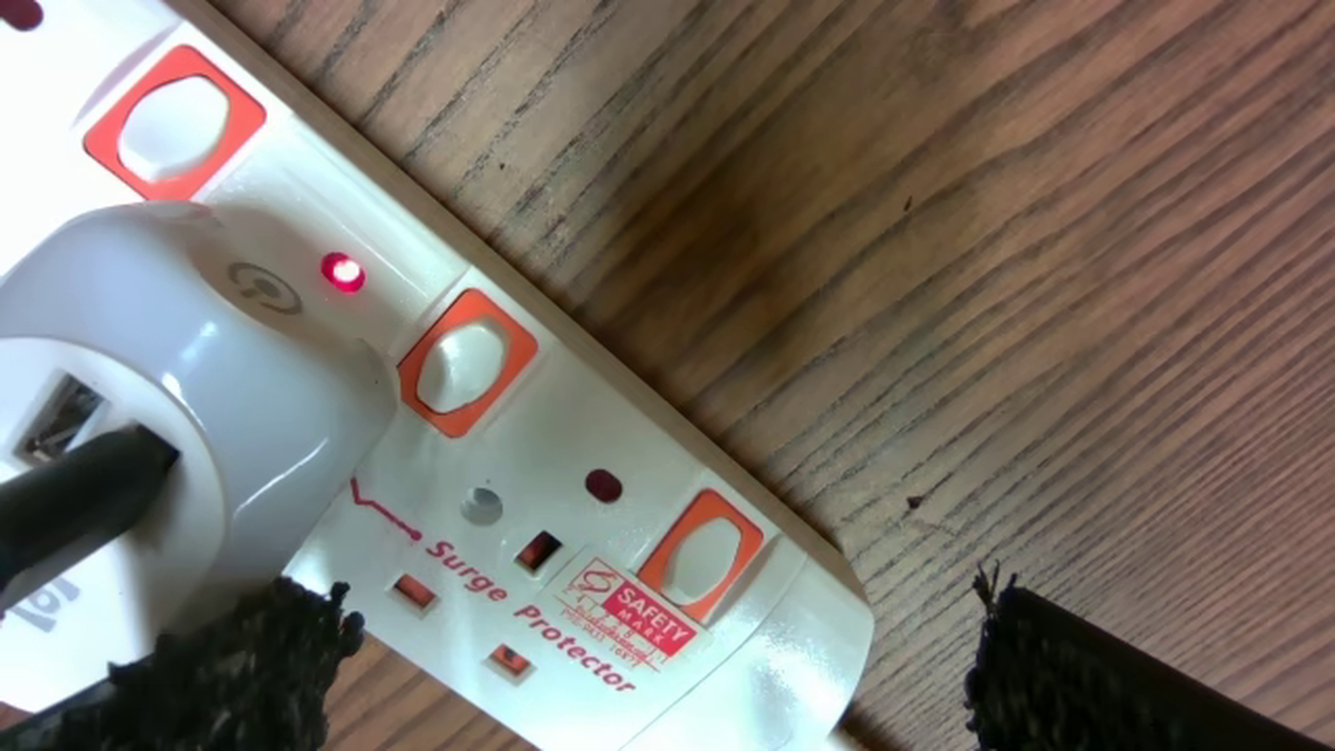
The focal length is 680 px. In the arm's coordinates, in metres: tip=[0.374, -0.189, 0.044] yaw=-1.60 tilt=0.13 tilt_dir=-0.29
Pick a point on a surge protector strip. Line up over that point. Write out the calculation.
Surge protector strip: at (624, 451)
Going straight down, the gripper lands at: (656, 526)
Gap right in the image: about -0.005 m
Gap up in the image: about 0.013 m
Image right, in the arm's axes = (cos(yaw), sin(yaw)) = (cos(-1.60), sin(-1.60)) = (-0.029, -1.000)
Image up, in the arm's axes = (-sin(yaw), cos(yaw)) = (1.000, -0.029)
Move = gap right * image right + gap up * image up = -0.005 * (-0.029, -1.000) + 0.013 * (1.000, -0.029) = (0.013, 0.005) m
Target = tip + move = (0.374, -0.189) + (0.013, 0.005) = (0.387, -0.184) m
Length of the move = sqrt(0.013^2 + 0.005^2) = 0.014 m
Lined up before moving (within 0.02 m)? 0.014 < 0.02, so yes
